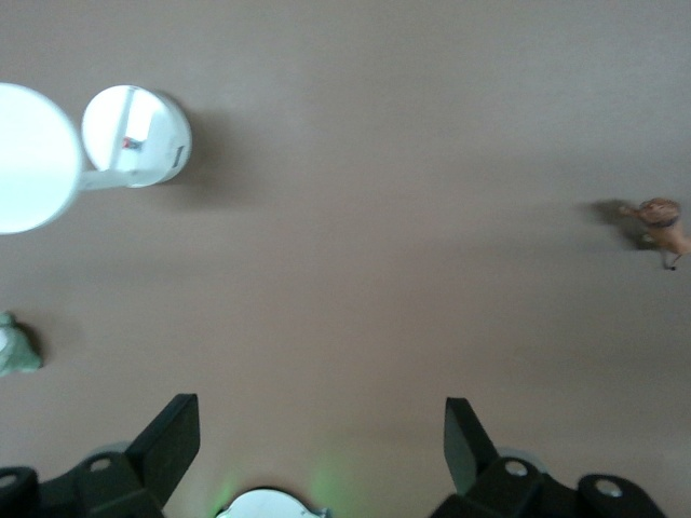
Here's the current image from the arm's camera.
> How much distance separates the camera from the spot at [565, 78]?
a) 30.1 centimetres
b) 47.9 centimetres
b
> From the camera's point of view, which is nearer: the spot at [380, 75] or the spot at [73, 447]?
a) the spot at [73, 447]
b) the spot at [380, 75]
b
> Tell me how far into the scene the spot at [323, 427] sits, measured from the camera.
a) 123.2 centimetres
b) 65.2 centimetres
b
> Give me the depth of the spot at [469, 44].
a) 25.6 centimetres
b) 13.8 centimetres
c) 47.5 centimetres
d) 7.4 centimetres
c
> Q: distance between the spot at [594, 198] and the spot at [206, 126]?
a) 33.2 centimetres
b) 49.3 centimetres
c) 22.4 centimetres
b
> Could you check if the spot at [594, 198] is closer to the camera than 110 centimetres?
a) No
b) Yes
b
